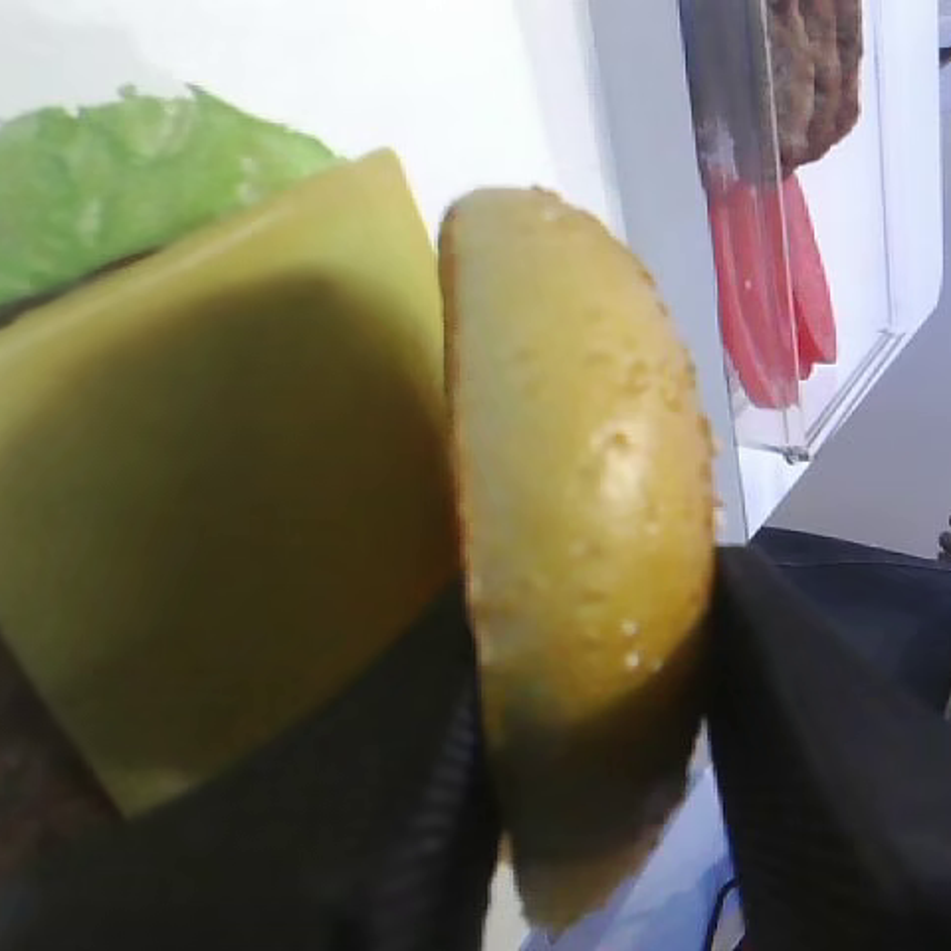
Operator: Given the top bun and the lettuce, return the one farther from the camera. Format: JSON
Robot: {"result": "lettuce"}
Operator: Along its longest axis, how long is the top bun, in metres? Format: JSON
Robot: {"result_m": 0.08}
Operator: what depth is the cheese at
I need it in metres. Format: JSON
Robot: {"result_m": 0.12}
